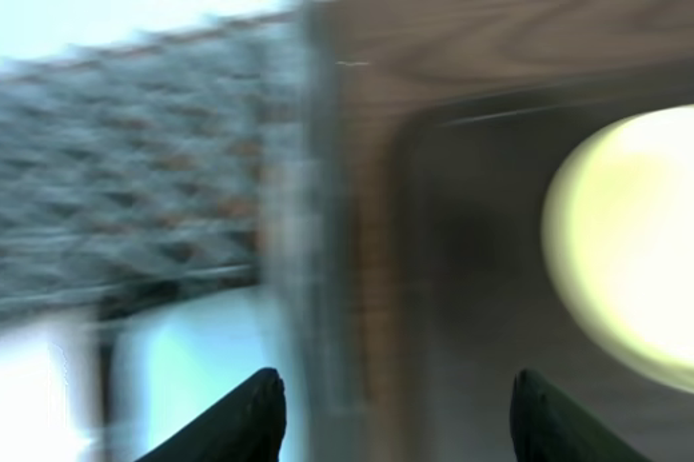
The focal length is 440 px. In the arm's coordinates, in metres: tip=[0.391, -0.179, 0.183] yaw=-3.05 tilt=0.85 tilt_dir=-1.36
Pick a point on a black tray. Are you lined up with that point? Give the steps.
Black tray: at (482, 151)
Going straight down, the gripper lands at: (426, 408)
Error right in the picture ≈ 0.044 m
Error up in the picture ≈ 0.178 m
Picture right, in the arm's axes = (cos(yaw), sin(yaw)) = (cos(-3.05), sin(-3.05)) = (-0.996, -0.091)
Picture up, in the arm's axes = (-sin(yaw), cos(yaw)) = (0.091, -0.996)
Move = error right × picture right + error up × picture up = 0.044 × (-0.996, -0.091) + 0.178 × (0.091, -0.996) = (-0.028, -0.181) m
Target = tip + move = (0.391, -0.179) + (-0.028, -0.181) = (0.363, -0.360) m
Length of the move = √((-0.028)² + (-0.181)²) = 0.183 m
Lined up (within 0.02 m)? 0.183 ≥ 0.02, so no
